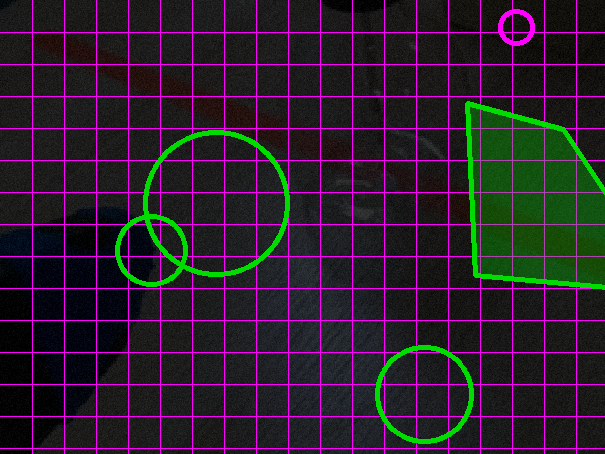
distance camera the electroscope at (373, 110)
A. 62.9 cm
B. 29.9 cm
B
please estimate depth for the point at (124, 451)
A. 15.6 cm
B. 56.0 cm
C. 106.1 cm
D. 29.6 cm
D
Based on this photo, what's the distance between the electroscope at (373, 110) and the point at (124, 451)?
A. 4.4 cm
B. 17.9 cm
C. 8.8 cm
B
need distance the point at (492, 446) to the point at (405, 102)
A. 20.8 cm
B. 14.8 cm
B
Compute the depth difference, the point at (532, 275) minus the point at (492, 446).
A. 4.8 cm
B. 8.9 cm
A
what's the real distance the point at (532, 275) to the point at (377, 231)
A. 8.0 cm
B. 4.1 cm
A
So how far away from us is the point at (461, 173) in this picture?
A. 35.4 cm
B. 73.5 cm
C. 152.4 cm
A
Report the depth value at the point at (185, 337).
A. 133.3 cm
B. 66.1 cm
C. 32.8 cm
C
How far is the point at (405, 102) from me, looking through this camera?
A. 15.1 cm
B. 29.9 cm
B
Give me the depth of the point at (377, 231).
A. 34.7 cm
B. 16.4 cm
A
